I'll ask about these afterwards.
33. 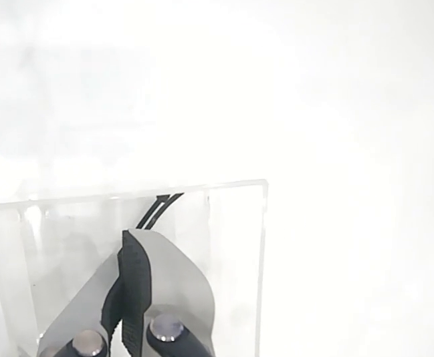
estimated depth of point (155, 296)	9 centimeters
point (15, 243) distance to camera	12 centimeters
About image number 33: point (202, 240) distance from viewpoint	16 centimeters
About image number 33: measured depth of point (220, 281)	16 centimeters
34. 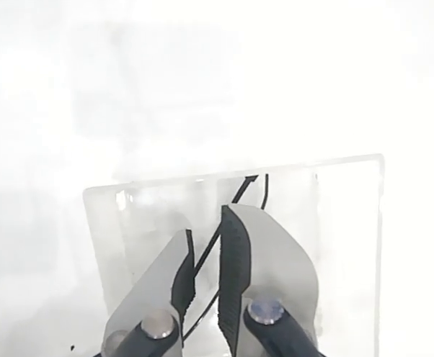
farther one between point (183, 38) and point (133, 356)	Point (183, 38)
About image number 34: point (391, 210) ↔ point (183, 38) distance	12 centimeters
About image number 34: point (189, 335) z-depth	16 centimeters
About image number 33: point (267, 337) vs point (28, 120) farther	Point (267, 337)
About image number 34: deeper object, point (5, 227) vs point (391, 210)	Point (391, 210)
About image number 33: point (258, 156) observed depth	17 centimeters
